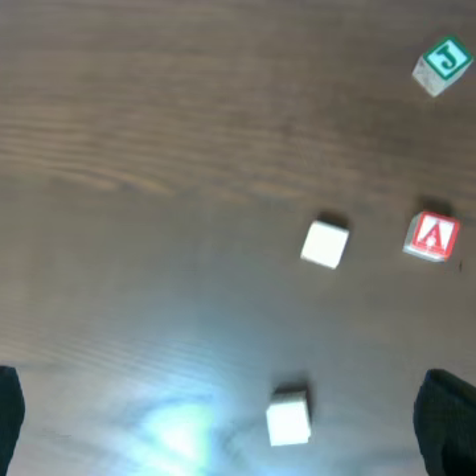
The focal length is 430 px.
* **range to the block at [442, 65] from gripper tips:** 35.9 centimetres.
